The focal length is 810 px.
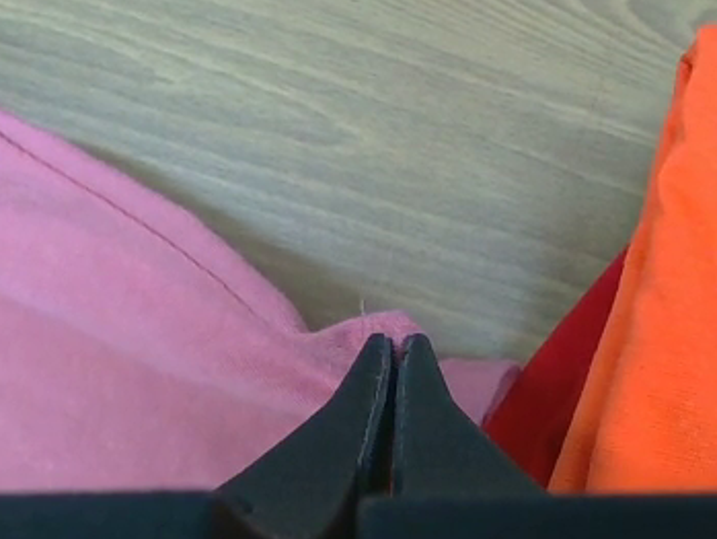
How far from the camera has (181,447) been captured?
26.2 centimetres

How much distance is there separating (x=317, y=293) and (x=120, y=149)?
0.277 ft

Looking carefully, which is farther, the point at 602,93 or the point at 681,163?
the point at 602,93

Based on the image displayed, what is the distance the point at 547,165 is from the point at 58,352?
6.73 inches

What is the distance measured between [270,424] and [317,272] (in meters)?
0.051

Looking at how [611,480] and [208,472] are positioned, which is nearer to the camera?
[611,480]

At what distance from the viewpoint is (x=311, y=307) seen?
0.268m

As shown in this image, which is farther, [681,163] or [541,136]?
[541,136]

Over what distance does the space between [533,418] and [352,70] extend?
0.465ft

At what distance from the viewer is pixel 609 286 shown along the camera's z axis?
0.191m

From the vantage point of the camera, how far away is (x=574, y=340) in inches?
7.50

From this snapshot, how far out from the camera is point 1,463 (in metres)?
0.267

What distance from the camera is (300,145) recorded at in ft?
0.904

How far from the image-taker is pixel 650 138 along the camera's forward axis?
26.4 centimetres

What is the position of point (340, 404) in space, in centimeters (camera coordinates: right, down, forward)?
(-0.2, 1.8, 11.1)

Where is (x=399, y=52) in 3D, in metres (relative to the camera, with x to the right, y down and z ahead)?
(0.014, -0.075, 0.277)

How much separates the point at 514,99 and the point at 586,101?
0.97 inches

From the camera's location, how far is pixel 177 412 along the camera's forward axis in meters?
0.263

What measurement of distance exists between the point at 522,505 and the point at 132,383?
0.246 m

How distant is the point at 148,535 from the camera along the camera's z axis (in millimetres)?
35

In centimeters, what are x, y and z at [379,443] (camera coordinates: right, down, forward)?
(0.3, 2.1, 9.8)
